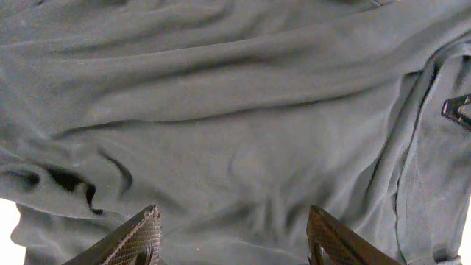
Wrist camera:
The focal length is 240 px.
The gap from the gripper tips to the dark fabric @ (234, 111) is around 16 cm.
